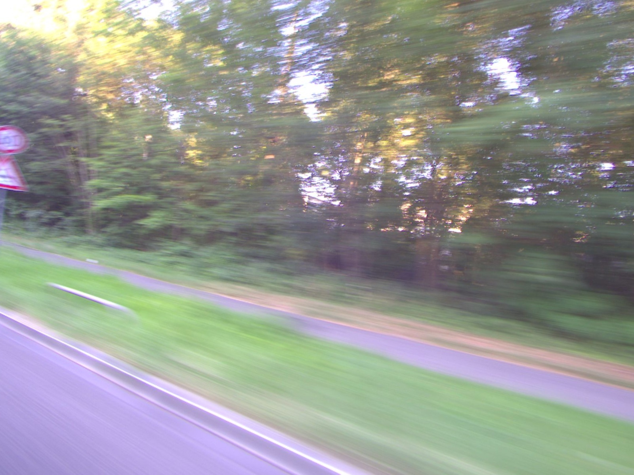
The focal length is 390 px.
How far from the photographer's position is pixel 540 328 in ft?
25.6

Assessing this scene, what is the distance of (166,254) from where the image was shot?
1553cm

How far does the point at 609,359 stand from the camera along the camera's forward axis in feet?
22.3

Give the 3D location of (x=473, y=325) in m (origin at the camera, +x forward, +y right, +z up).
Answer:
(8.38, 3.43, -1.86)

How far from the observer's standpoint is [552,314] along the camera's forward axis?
7649 mm

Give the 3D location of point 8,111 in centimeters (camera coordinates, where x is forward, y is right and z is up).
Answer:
(1932, -1467, 574)

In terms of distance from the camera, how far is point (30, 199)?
80.2ft

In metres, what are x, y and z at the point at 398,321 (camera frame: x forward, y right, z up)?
(8.36, 1.78, -1.76)

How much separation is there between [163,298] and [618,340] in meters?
8.80

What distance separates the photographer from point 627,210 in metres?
6.33

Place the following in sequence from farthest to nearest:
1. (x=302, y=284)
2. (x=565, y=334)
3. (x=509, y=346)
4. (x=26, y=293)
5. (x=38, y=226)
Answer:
(x=38, y=226) → (x=302, y=284) → (x=565, y=334) → (x=509, y=346) → (x=26, y=293)

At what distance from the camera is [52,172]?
71.4ft

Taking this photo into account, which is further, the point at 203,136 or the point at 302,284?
the point at 203,136

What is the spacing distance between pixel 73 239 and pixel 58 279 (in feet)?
38.5

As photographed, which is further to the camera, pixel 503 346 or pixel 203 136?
pixel 203 136

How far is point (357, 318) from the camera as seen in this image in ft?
27.5

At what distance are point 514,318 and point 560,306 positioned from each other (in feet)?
3.14

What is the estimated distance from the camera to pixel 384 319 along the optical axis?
8556 millimetres

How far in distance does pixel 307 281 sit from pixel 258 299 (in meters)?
1.82

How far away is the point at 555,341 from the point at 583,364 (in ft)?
3.58

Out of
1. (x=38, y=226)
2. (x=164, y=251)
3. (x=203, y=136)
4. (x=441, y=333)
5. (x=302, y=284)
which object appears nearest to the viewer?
(x=441, y=333)

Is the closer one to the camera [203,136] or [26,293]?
[26,293]

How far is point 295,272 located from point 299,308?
133 inches
